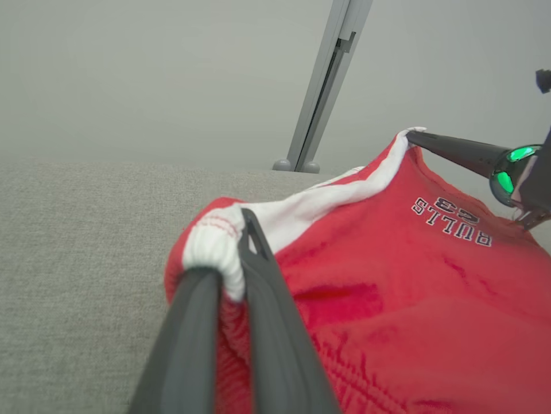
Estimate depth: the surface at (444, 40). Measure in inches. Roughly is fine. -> 21
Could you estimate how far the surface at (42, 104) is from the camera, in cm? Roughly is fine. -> 43
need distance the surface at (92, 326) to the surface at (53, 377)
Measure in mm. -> 25
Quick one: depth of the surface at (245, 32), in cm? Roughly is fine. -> 45
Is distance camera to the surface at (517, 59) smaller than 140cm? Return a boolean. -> true
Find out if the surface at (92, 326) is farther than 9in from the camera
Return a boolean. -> false
